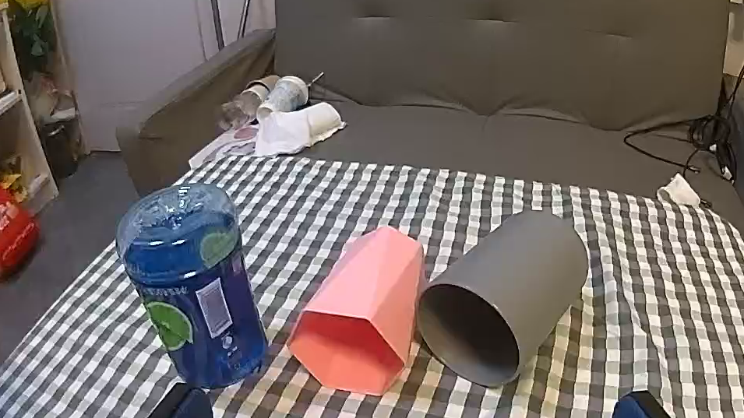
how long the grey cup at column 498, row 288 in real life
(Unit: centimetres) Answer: 11.6 cm
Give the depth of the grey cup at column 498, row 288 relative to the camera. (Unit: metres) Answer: 0.243 m
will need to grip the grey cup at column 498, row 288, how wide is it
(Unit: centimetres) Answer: 6.5 cm
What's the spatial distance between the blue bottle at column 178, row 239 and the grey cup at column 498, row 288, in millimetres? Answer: 164 mm
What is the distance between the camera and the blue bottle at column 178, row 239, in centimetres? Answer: 21.9 cm
